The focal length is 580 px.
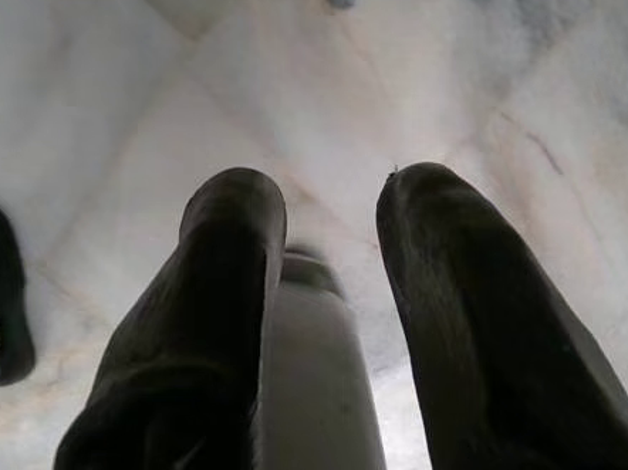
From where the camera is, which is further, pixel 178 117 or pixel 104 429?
pixel 178 117

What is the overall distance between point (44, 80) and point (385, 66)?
36.0 cm

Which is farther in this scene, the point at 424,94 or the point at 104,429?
the point at 424,94

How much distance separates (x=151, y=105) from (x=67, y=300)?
228mm

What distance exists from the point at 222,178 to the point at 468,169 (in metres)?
0.56

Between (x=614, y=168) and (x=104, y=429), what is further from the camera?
(x=614, y=168)

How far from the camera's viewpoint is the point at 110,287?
0.62 metres

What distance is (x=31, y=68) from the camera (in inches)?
24.05

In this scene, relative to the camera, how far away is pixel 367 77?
62.1 cm

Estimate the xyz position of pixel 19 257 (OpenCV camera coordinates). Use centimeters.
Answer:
(-31.6, 2.5, 61.8)

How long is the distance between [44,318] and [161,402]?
2.002ft

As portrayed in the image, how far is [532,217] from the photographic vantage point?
2.097 feet

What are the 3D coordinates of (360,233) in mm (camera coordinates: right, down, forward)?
(50, -1, 627)

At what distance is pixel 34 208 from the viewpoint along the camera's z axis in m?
0.62

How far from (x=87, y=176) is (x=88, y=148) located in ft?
0.10

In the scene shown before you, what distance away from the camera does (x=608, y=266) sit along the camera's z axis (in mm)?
651

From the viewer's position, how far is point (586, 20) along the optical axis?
0.63m

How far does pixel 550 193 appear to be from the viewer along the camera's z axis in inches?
25.08

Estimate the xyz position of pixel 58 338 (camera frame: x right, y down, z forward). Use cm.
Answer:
(-27.9, 11.3, 62.6)

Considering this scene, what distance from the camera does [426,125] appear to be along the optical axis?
62.5 cm

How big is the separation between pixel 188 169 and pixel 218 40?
0.14 meters
